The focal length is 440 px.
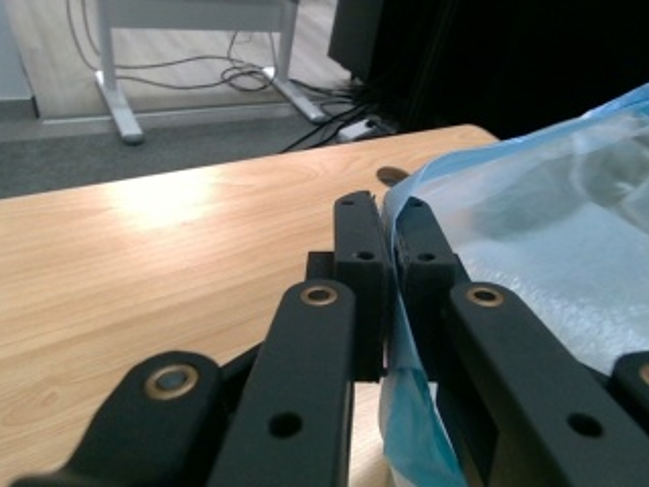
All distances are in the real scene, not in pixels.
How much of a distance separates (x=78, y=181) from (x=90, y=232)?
112.2 cm

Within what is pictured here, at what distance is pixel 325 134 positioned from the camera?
1860mm

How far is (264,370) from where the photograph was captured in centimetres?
6.0

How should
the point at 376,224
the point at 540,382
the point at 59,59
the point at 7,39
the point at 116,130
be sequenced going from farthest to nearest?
1. the point at 59,59
2. the point at 116,130
3. the point at 7,39
4. the point at 376,224
5. the point at 540,382

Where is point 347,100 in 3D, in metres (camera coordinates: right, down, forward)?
(0.115, -0.693, 2.127)

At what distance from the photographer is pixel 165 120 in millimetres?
1674

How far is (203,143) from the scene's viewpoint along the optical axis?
1.628 m

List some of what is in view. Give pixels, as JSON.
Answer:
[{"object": "bag", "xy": [572, 203]}]

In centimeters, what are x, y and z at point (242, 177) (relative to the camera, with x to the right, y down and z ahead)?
(-8.6, -7.0, 47.3)

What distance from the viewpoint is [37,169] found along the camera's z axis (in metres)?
1.350

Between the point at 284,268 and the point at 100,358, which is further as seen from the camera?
the point at 284,268

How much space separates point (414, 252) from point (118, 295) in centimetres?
30.2

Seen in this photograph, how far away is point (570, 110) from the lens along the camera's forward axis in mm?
1247

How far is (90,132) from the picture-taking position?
1533 millimetres

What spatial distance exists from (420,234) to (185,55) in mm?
2321

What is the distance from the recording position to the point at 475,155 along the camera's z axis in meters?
0.169

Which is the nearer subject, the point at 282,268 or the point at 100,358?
the point at 100,358

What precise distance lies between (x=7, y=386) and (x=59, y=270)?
0.095 m
